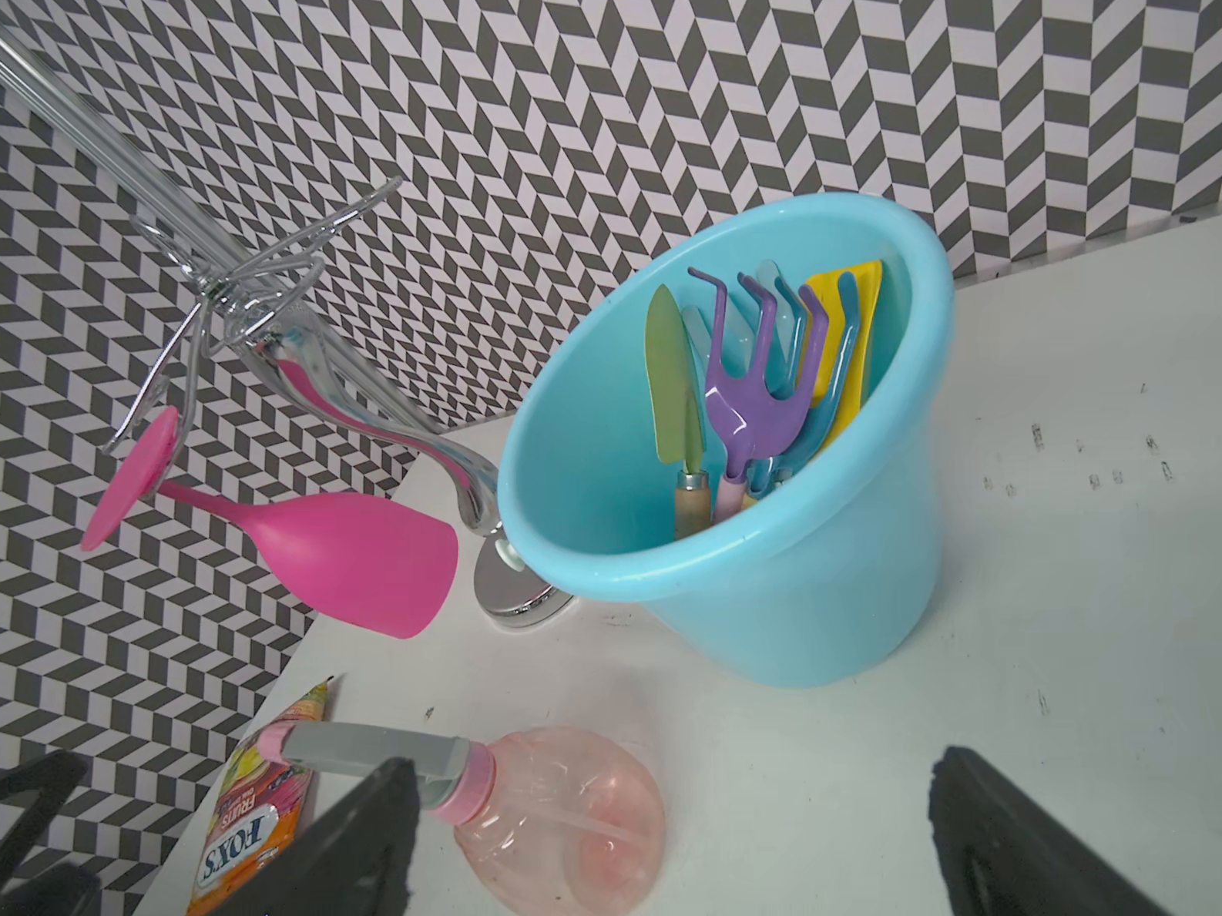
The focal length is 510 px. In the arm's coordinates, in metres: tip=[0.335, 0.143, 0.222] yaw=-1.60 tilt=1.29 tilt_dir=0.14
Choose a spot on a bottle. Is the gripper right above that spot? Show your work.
Bottle: pixel (554, 815)
Going straight down, the gripper lands: below the picture
Offset right in the picture: about -0.135 m
Offset up in the picture: about 0.037 m
Picture right, in the arm's axes = (cos(yaw), sin(yaw)) = (cos(-1.60), sin(-1.60)) = (-0.029, -1.000)
Picture up, in the arm's axes = (-sin(yaw), cos(yaw)) = (1.000, -0.029)
Move = offset right * picture right + offset up * picture up = -0.135 * (-0.029, -1.000) + 0.037 * (1.000, -0.029) = (0.041, 0.134) m
Goal = tip + move = (0.335, 0.143) + (0.041, 0.134) = (0.376, 0.277) m
Length of the move = sqrt(0.041^2 + 0.134^2) = 0.140 m
Lined up (within 0.02 m)? 0.140 >= 0.02, so no
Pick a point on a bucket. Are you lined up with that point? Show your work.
Bucket: pixel (787, 598)
Going straight down, the gripper lands: below the picture
Offset right in the picture: about 0.009 m
Offset up in the picture: about 0.082 m
Picture right, in the arm's axes = (cos(yaw), sin(yaw)) = (cos(-1.60), sin(-1.60)) = (-0.029, -1.000)
Picture up, in the arm's axes = (-sin(yaw), cos(yaw)) = (1.000, -0.029)
Move = offset right * picture right + offset up * picture up = 0.009 * (-0.029, -1.000) + 0.082 * (1.000, -0.029) = (0.082, -0.011) m
Goal = tip + move = (0.335, 0.143) + (0.082, -0.011) = (0.417, 0.132) m
Length of the move = sqrt(0.082^2 + (-0.011)^2) = 0.083 m
Lined up (within 0.02 m)? 0.083 >= 0.02, so no
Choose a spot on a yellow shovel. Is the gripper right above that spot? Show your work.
Yellow shovel: pixel (868, 320)
Going straight down, the gripper lands: below the picture
Offset right in the picture: about 0.074 m
Offset up in the picture: about 0.175 m
Picture right, in the arm's axes = (cos(yaw), sin(yaw)) = (cos(-1.60), sin(-1.60)) = (-0.029, -1.000)
Picture up, in the arm's axes = (-sin(yaw), cos(yaw)) = (1.000, -0.029)
Move = offset right * picture right + offset up * picture up = 0.074 * (-0.029, -1.000) + 0.175 * (1.000, -0.029) = (0.173, -0.079) m
Goal = tip + move = (0.335, 0.143) + (0.173, -0.079) = (0.508, 0.064) m
Length of the move = sqrt(0.173^2 + (-0.079)^2) = 0.190 m
Lined up (within 0.02 m)? 0.190 >= 0.02, so no
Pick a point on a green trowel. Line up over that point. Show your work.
Green trowel: pixel (673, 390)
Going straight down, the gripper lands: below the picture
Offset right in the picture: about -0.026 m
Offset up in the picture: about 0.207 m
Picture right, in the arm's axes = (cos(yaw), sin(yaw)) = (cos(-1.60), sin(-1.60)) = (-0.029, -1.000)
Picture up, in the arm's axes = (-sin(yaw), cos(yaw)) = (1.000, -0.029)
Move = offset right * picture right + offset up * picture up = -0.026 * (-0.029, -1.000) + 0.207 * (1.000, -0.029) = (0.208, 0.020) m
Goal = tip + move = (0.335, 0.143) + (0.208, 0.020) = (0.543, 0.163) m
Length of the move = sqrt(0.208^2 + 0.020^2) = 0.209 m
Lined up before moving (within 0.02 m)? 0.209 >= 0.02, so no
